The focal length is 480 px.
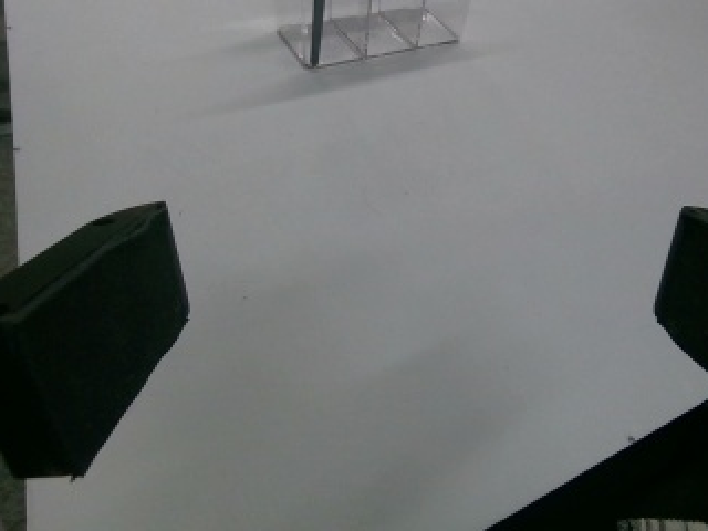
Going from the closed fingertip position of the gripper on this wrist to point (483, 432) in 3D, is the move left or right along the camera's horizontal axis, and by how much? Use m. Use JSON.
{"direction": "right", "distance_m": 0.036}

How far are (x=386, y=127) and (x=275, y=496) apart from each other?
0.687 feet

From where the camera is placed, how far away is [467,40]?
361mm

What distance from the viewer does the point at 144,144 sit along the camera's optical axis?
0.872 ft

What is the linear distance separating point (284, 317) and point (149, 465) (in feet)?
0.236

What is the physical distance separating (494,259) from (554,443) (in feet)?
0.293

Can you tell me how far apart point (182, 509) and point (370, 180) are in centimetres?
17.3

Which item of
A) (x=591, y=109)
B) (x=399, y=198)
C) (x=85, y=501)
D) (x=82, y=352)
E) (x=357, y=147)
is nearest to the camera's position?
(x=82, y=352)

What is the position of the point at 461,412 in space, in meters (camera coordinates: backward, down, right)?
(-0.184, 0.057, 0.042)

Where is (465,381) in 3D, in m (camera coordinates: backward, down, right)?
(-0.192, 0.047, 0.046)

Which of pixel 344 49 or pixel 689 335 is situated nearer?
pixel 689 335

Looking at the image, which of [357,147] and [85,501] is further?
[357,147]

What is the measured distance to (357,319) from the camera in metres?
0.207

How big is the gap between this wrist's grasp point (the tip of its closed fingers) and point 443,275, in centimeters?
12.1

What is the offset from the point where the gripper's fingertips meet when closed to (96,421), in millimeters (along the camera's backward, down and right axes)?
(40, 25, -48)

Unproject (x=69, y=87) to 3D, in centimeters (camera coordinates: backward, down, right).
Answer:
(-29.2, -10.4, -16.4)

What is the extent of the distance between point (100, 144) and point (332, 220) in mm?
131

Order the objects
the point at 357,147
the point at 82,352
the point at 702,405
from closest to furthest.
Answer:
the point at 82,352 < the point at 702,405 < the point at 357,147

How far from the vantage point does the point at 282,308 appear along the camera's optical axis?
209 mm

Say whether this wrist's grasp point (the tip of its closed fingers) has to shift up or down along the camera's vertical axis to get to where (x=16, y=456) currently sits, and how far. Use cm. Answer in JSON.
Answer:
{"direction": "down", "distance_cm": 2.8}

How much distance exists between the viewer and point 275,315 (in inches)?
8.13

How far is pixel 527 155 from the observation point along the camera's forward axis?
0.923 feet

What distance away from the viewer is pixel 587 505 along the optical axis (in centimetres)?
16.7

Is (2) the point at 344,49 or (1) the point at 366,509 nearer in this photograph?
(1) the point at 366,509

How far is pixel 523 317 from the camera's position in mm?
212

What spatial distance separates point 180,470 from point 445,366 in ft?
0.343

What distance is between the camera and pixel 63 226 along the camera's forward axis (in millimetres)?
228
